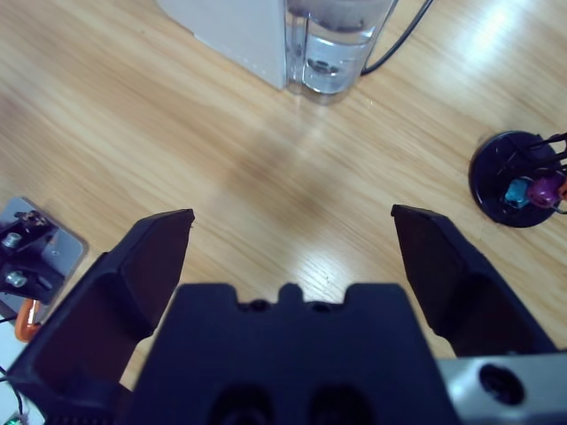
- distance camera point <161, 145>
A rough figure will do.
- 0.30 meters.
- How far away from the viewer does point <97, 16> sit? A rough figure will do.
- 0.31 meters.
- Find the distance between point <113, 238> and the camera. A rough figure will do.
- 0.30 meters.
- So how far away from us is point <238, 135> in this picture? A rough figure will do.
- 0.30 meters.
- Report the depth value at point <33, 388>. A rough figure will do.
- 0.05 meters.
